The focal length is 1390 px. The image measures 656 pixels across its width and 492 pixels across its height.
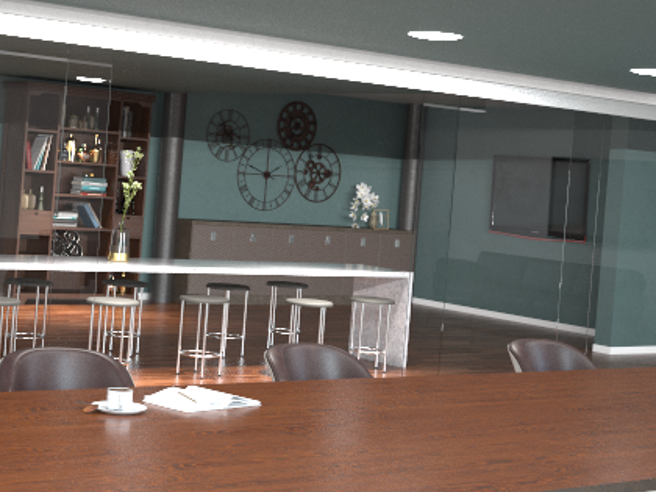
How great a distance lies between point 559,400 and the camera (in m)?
4.43

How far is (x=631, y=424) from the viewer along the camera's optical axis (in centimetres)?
409

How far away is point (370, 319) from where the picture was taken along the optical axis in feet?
34.3

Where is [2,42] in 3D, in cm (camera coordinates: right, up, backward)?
(-146, 91, -614)

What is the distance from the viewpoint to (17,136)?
20.4ft

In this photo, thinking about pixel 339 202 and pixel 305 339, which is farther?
pixel 339 202

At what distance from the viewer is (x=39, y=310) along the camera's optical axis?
638 cm

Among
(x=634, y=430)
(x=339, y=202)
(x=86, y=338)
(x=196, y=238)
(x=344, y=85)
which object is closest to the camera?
(x=634, y=430)

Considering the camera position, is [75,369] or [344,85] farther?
[344,85]

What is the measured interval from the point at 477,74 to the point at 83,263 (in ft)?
8.74

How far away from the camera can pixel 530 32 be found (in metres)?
5.90

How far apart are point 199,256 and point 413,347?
5.86m

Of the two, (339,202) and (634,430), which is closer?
(634,430)

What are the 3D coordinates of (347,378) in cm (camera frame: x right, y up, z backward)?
(7, -46, -489)

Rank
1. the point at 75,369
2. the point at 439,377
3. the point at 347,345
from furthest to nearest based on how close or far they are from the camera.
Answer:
the point at 347,345
the point at 439,377
the point at 75,369

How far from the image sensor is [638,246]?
29.8 ft

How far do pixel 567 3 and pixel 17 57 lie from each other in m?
2.58

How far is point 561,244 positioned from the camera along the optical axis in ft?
28.3

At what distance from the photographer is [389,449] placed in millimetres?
3400

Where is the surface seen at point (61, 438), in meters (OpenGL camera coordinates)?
(-0.62, -0.44, -3.20)

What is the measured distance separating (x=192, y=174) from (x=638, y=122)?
5901 mm

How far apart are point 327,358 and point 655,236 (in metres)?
4.82

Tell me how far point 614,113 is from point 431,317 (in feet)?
6.30
